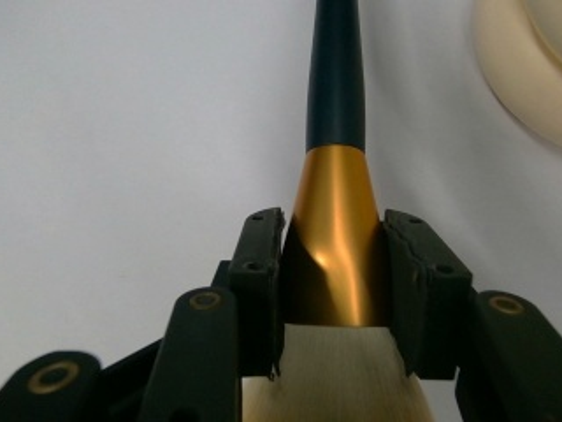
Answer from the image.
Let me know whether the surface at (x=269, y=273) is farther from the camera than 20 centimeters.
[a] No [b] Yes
a
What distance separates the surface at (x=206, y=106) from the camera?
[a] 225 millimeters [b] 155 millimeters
b
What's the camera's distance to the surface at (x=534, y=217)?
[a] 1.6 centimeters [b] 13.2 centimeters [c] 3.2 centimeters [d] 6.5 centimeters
b
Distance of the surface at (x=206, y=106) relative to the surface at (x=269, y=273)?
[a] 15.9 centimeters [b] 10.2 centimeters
b
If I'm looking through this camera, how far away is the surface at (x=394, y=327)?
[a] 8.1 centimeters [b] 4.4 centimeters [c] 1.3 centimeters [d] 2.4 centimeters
a
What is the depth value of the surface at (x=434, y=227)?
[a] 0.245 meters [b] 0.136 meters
b
